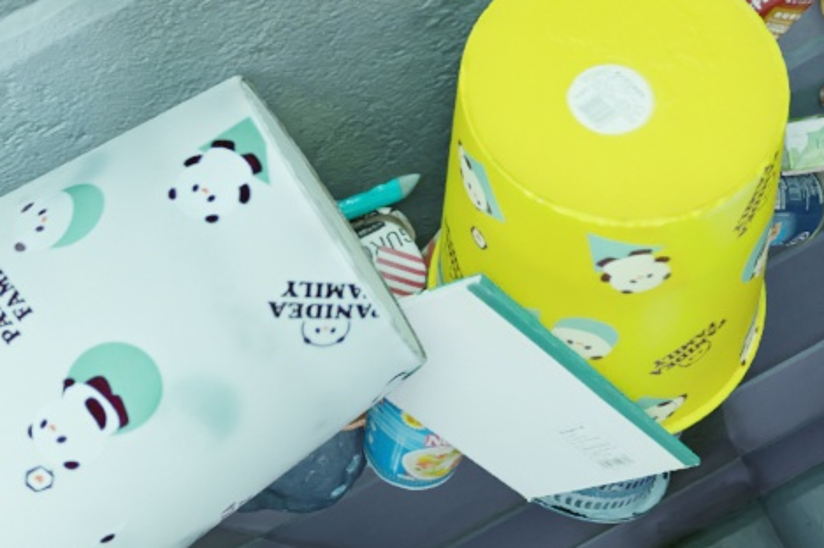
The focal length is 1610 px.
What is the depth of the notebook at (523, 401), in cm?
98.6
